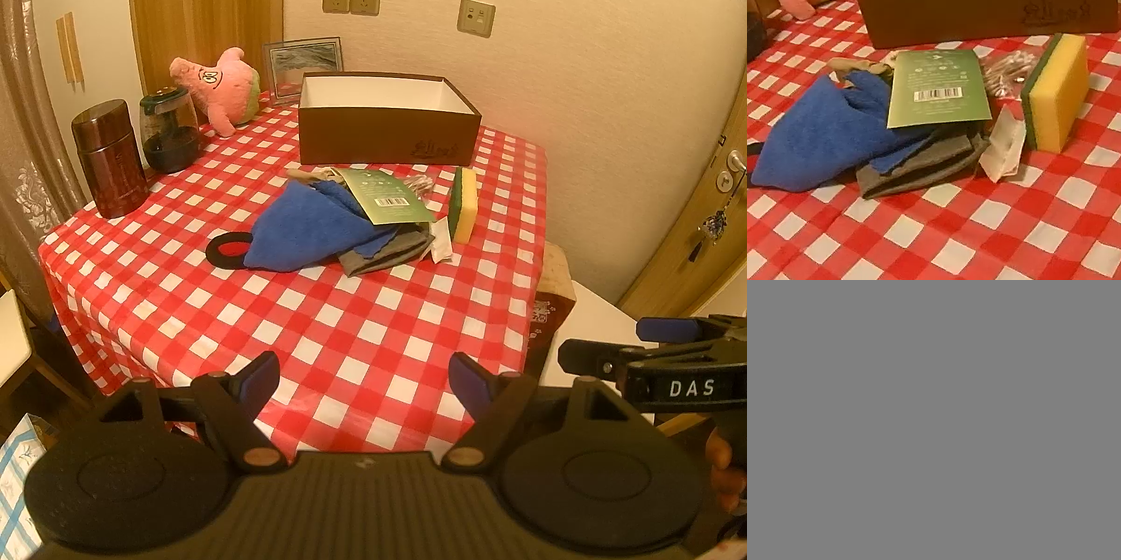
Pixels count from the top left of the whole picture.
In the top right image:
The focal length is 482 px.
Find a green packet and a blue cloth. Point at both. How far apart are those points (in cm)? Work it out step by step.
Green packet: at (937, 87), depth ~ 47.4 cm
Blue cloth: at (824, 135), depth ~ 45.5 cm
Offset in the image plane ~ 12.1 cm
Depth offset = 47.4 - 45.5 = 1.9 cm
Total distance = sqrt(offset in the image plane**2 + depth offset**2) = sqrt(12.1**2 + 1.9**2) = 12.2 cm
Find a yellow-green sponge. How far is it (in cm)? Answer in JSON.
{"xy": [1059, 90], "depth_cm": 40.9}
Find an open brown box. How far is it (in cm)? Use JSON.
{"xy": [992, 0], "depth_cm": 56.8}
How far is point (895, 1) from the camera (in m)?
0.589
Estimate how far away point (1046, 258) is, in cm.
37.1
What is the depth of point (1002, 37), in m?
0.611
